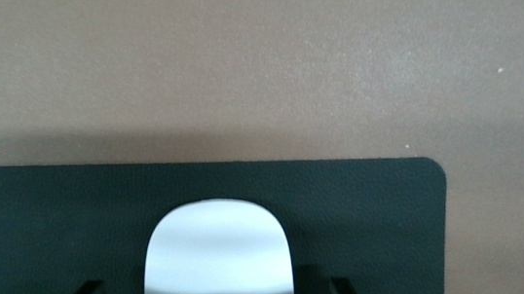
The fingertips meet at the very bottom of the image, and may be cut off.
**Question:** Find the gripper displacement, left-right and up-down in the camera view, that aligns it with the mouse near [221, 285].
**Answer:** Correction is 0.2 centimetres right and 0.8 centimetres up.

